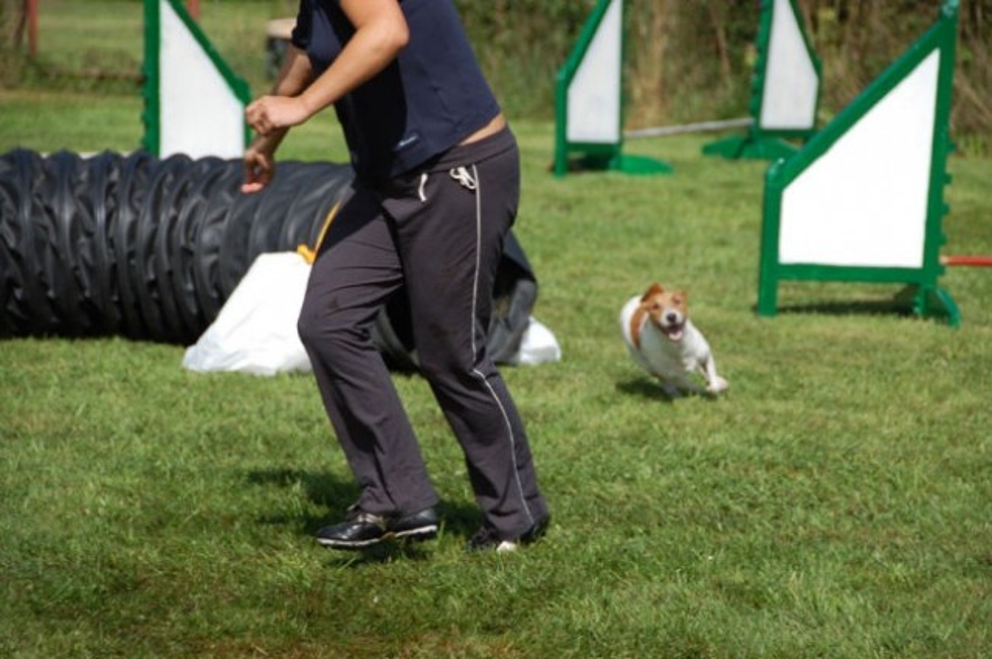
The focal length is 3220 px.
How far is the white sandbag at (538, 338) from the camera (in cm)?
1309.3
